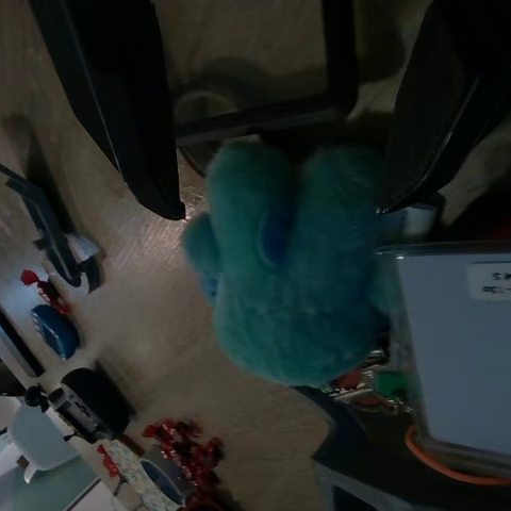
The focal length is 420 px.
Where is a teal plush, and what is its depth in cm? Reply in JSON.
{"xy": [280, 252], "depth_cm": 12.8}
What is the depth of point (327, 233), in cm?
12.4
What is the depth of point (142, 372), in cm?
39.4
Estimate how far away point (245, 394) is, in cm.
27.8
